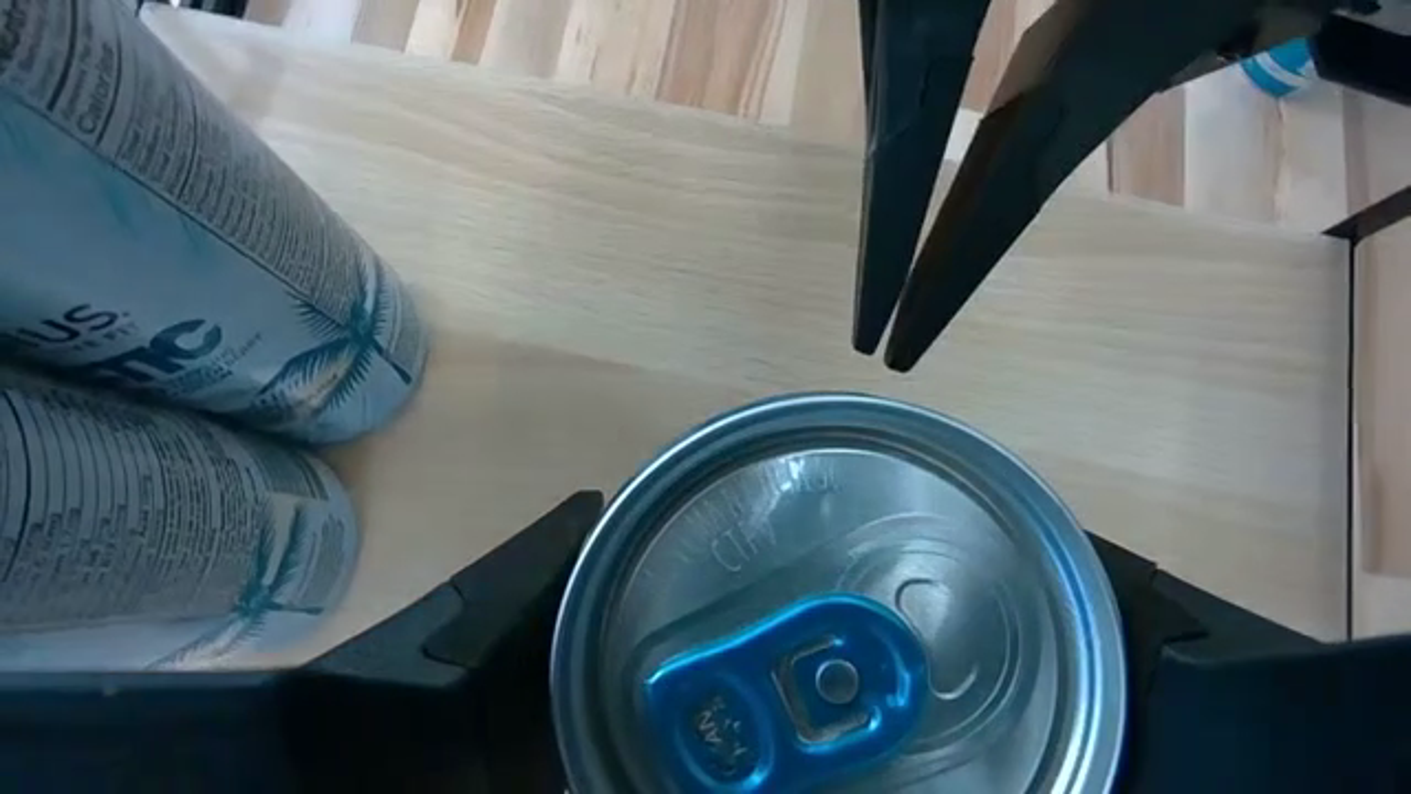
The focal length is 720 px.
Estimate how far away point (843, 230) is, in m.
0.225
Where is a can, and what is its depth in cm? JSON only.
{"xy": [841, 627], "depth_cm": 6.5}
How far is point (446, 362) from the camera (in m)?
0.214
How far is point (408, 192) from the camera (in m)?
0.226
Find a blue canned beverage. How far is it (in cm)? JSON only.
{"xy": [199, 290], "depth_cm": 11.8}
